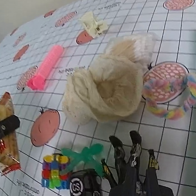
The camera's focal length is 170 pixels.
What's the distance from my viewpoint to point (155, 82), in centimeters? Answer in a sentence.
Measured from the camera, point (155, 82) is 19.4 cm away.

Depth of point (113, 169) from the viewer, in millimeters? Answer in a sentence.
The camera sees point (113, 169) at a depth of 187 mm.

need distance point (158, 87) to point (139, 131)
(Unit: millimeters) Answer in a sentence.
Measured point to point, point (158, 87) and point (139, 131) are 57 mm apart.

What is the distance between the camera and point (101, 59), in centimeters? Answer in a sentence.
The camera is separated from point (101, 59) by 22.0 cm.

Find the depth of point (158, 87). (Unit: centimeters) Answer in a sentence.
Along the camera's viewing axis, point (158, 87) is 19.5 cm out.

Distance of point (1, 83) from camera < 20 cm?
Nope

